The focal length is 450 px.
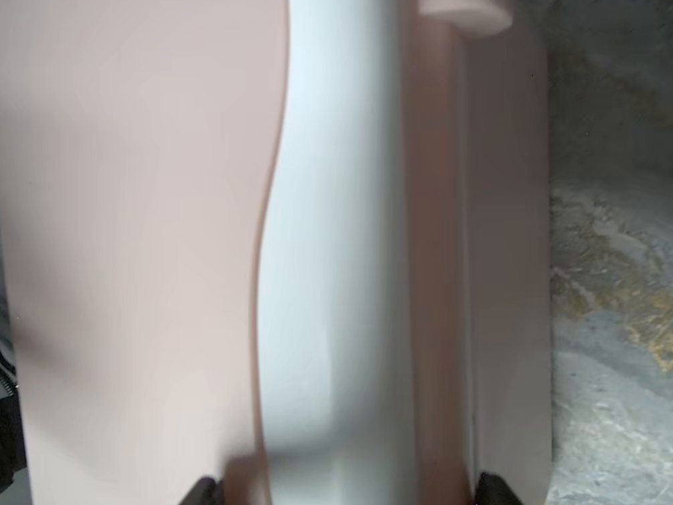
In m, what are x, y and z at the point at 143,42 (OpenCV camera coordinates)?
(-0.040, -0.041, 0.096)

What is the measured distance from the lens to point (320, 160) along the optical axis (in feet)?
0.246

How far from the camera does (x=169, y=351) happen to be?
0.340ft

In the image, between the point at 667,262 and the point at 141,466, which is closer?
the point at 141,466

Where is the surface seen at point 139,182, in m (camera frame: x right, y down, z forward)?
(-0.043, -0.014, 0.101)

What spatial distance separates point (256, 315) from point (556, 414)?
17.2 cm

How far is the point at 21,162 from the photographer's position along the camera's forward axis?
0.137 metres

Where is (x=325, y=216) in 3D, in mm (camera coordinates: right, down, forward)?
(-2, -6, 76)

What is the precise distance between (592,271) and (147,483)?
0.584ft

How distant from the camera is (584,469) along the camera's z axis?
0.646ft

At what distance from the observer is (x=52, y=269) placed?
0.437ft

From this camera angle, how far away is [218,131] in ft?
0.280

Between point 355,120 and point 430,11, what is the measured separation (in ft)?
0.073

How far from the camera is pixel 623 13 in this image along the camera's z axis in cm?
17.3

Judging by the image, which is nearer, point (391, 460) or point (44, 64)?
point (391, 460)

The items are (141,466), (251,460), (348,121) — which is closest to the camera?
(348,121)

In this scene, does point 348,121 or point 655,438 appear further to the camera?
point 655,438

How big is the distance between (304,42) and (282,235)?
0.030 meters

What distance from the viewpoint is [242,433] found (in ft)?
0.308

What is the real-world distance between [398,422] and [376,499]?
1.3 cm

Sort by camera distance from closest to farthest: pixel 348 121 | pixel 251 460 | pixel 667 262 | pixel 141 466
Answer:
pixel 348 121
pixel 251 460
pixel 141 466
pixel 667 262

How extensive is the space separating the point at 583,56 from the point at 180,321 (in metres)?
0.182

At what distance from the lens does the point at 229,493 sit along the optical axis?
0.098 meters
